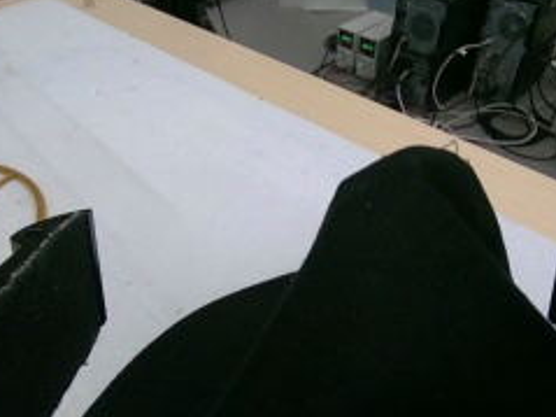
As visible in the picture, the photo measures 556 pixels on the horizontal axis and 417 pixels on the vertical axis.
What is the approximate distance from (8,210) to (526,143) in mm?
1526

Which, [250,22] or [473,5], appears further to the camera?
[250,22]

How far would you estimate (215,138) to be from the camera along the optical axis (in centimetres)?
38.7

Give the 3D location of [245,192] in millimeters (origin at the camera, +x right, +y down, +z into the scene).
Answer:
(-22, -11, 338)

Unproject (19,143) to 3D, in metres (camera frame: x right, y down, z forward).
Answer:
(-0.201, -0.051, 0.391)

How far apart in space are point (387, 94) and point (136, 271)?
1.48 metres

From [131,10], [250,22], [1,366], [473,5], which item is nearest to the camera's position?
[1,366]

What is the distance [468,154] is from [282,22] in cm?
204.2

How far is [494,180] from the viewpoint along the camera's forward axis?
34.0 cm

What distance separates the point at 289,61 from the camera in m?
1.96

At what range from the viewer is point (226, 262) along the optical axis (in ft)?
0.96

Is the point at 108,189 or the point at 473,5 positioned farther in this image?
the point at 473,5

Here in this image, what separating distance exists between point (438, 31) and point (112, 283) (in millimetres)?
1414

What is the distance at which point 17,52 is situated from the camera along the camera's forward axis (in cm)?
51.9

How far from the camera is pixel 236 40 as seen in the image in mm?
2116

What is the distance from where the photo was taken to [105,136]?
39.5cm

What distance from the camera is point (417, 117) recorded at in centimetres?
158.1

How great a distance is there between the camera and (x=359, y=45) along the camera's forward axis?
69.33 inches

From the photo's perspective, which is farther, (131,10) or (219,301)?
(131,10)

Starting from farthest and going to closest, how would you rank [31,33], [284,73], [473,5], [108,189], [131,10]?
1. [473,5]
2. [131,10]
3. [31,33]
4. [284,73]
5. [108,189]

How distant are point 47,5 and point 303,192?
47.6cm

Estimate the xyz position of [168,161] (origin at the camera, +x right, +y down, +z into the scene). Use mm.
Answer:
(-79, -34, 366)

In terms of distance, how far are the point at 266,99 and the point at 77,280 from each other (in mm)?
366
